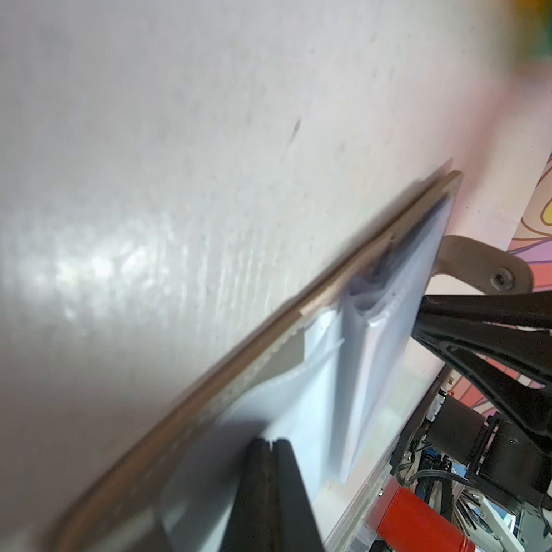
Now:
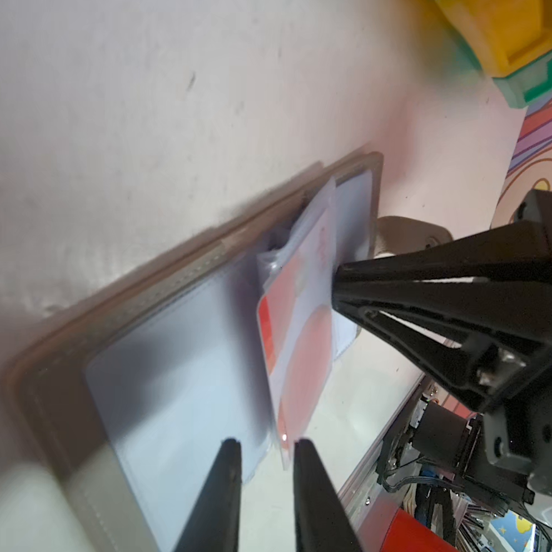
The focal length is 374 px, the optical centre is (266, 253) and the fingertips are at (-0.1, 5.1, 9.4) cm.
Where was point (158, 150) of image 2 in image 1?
[247, 225]
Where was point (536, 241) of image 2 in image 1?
out of view
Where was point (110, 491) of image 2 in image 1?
out of view
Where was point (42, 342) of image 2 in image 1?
[100, 484]
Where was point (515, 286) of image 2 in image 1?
out of view
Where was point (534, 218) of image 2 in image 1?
out of view
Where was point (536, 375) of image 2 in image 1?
out of view
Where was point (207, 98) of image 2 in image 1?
[308, 147]
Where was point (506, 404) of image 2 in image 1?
out of view
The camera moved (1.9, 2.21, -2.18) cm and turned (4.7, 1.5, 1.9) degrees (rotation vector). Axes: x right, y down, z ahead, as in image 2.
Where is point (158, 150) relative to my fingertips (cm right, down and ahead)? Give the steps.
In image 1: (247, 225)
Lens distortion: small
Without the rotation = (247, 225) rotated by (-4.7, -1.5, -1.9) degrees = (237, 257)
Parallax in y = 257 − 150 = 107 px
Pixels from centre = 257 − 253 = 4 px
Depth = (focal length × move down − pixels from centre × move ahead) / parallax = (374 × 2.21 − 4 × (-2.18)) / 107 = (826.54 − (-8.72)) / 107 = 835.26 / 107 = 7.8 cm
Right of the camera ≈ -2.3 cm
Down from the camera ≈ -2.0 cm
From the fingertips = (right, down, depth) − fingertips = (-2.3, -2.0, 7.8) − (-0.1, 5.1, 9.4) = (-2.2, -7.1, -1.6) cm
If I closed now, would that point be between the fingertips? no
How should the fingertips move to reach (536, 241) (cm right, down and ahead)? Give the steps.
In image 1: out of view, so can't triangulate
Depth ≈ 14.0 cm
Right of the camera = (x − centre x) × depth / focal length = (536 − 266) × 14.0 / 374 = 10.1 cm
Down from the camera = (y − centre y) × depth / focal length = (241 − 253) × 14.0 / 374 = -0.4 cm
From the fingertips = (right, down, depth) − fingertips = (10.1, -0.4, 14.0) − (-0.1, 5.1, 9.4) = (10.2, -5.5, 4.6) cm
If I closed now, would that point be between the fingertips? no
